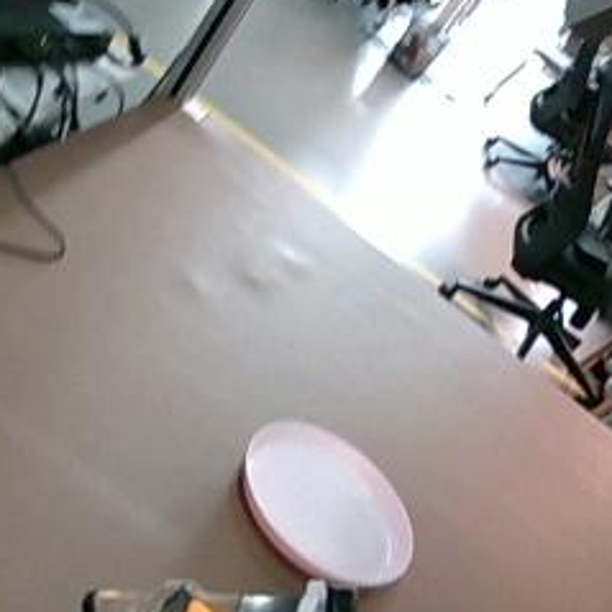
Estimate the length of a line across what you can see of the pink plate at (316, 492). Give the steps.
True size ≈ 18.4 cm
Edges: (255, 435), (396, 577)
Size in pixels = √((396 − 255)² + (577 − 435)²) = 200 px
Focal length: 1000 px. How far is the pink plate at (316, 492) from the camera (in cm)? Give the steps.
Depth = focal length × true size / size in pixels = 1000 × 18.4 / 200 = 92.0 cm
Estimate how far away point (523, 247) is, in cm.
53.0
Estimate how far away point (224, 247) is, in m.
1.215
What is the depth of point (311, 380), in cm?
111.0
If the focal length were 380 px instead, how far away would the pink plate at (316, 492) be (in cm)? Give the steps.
Depth = focal length × true size / size in pixels = 380 × 18.4 / 200 = 35.0 cm
